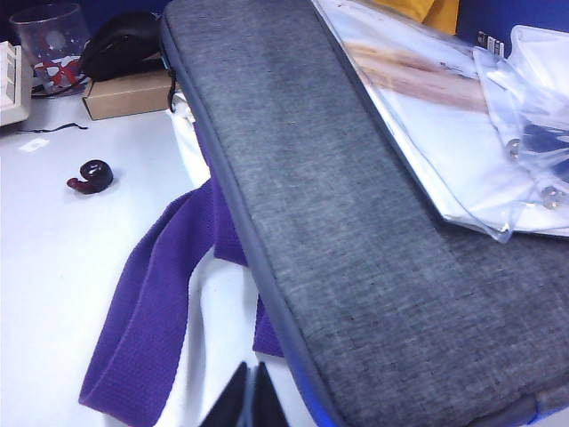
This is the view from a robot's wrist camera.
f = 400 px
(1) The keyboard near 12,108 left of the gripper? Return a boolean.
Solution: true
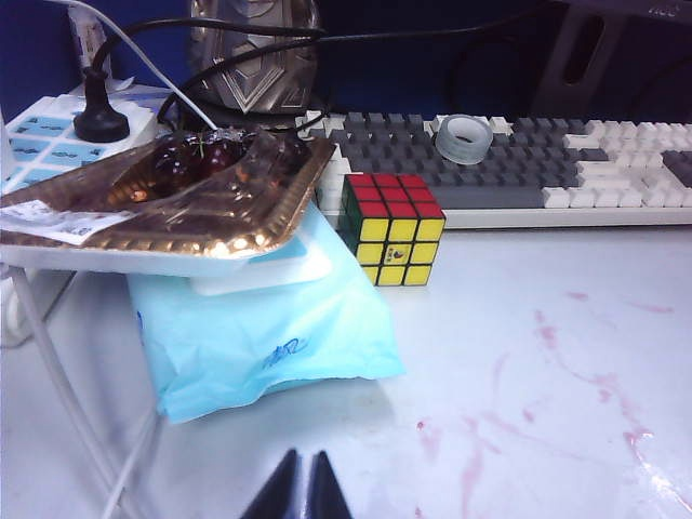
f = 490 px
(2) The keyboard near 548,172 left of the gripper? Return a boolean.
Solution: false
